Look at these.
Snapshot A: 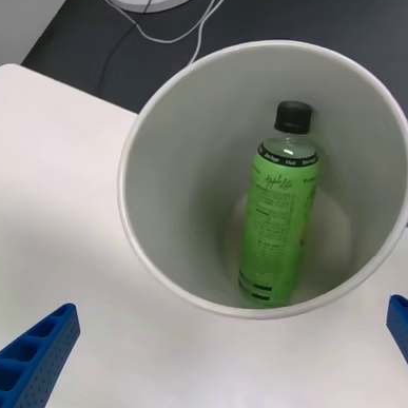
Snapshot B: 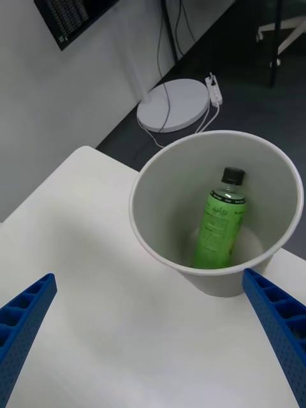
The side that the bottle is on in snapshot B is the right.
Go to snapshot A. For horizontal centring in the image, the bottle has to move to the left.
